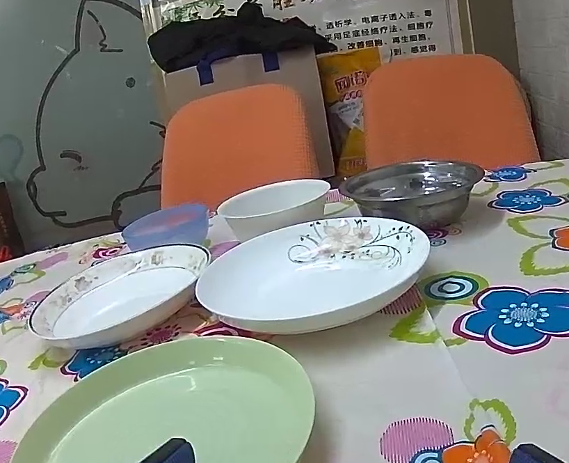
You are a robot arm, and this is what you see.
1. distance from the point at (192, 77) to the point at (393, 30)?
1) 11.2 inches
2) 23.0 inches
2
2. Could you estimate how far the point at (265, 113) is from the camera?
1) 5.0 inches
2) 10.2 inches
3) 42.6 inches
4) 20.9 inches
3
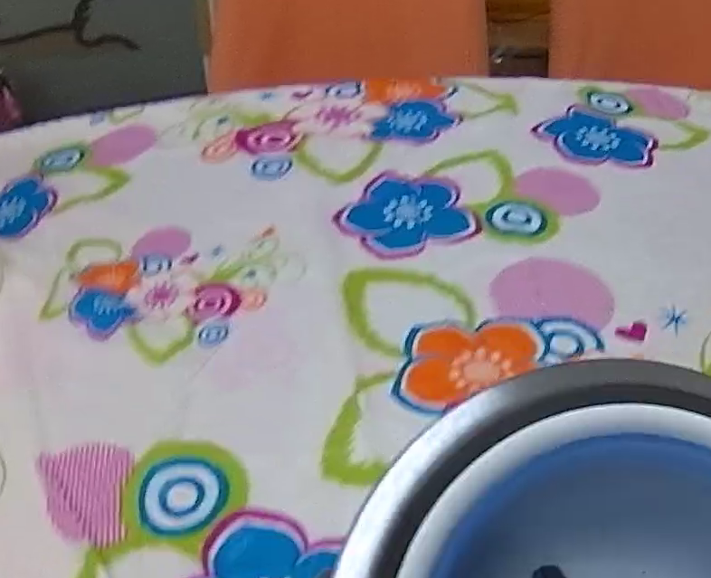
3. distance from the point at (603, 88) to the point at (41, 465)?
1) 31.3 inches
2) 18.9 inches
2
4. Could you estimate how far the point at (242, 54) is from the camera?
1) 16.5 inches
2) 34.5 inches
2
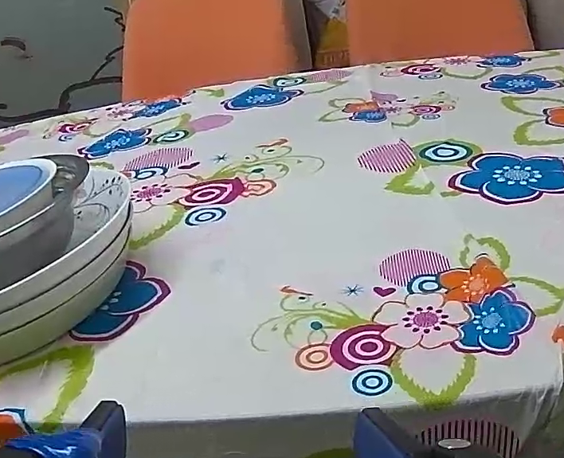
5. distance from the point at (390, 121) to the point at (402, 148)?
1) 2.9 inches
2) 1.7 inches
1
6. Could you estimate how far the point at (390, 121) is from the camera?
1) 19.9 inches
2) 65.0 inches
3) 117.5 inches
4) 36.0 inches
1
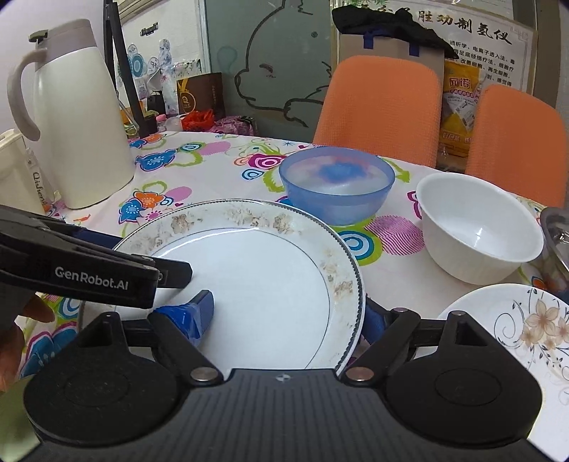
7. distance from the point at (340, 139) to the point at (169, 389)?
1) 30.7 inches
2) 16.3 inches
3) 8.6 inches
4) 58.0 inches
1
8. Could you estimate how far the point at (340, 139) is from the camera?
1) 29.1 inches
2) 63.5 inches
1
